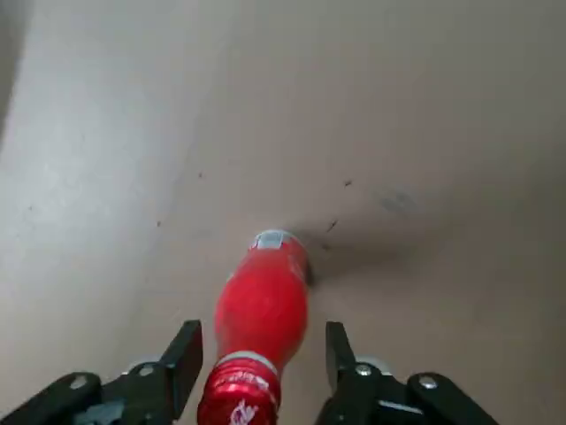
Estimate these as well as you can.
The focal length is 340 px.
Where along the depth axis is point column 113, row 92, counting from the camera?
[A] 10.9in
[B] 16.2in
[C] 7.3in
[A] 10.9in
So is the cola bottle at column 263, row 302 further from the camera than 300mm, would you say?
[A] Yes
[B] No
[B] No
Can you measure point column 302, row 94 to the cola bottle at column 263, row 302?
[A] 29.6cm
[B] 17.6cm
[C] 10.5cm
[B] 17.6cm
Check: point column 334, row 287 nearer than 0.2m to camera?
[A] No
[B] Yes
[A] No
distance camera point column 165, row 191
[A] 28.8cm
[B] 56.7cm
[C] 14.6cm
[A] 28.8cm
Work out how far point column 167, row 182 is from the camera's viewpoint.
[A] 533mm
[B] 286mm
[B] 286mm
